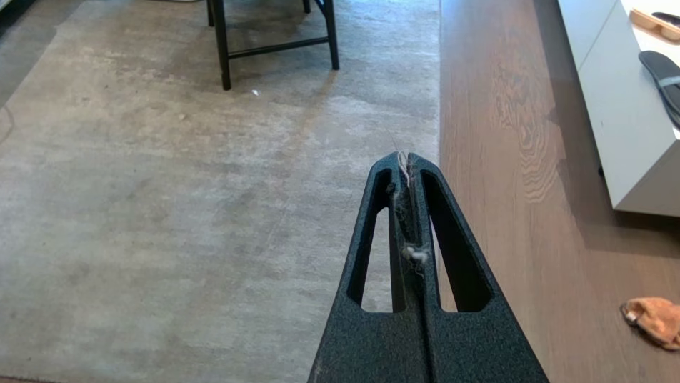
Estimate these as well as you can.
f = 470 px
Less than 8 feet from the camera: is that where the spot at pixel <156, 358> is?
yes
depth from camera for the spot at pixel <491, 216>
4.5 feet
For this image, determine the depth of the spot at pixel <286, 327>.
3.8 feet
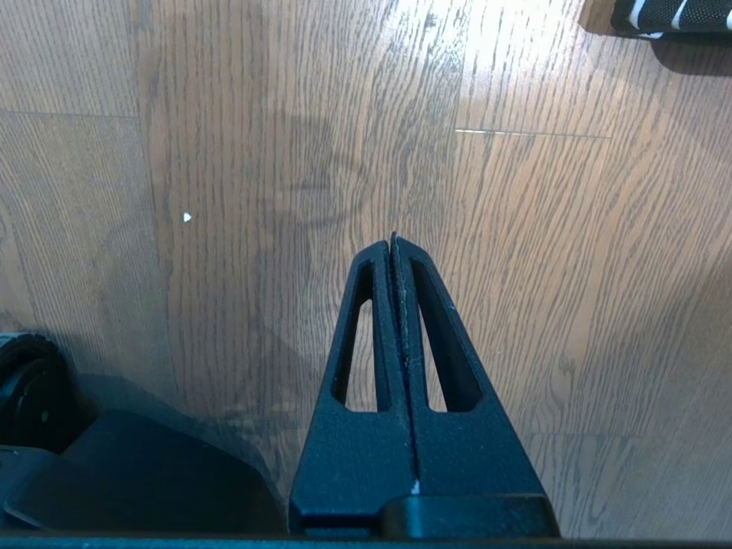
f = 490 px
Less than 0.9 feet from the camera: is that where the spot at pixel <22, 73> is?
no
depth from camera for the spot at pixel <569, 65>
1.3 feet
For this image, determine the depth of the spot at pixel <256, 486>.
1.7 feet
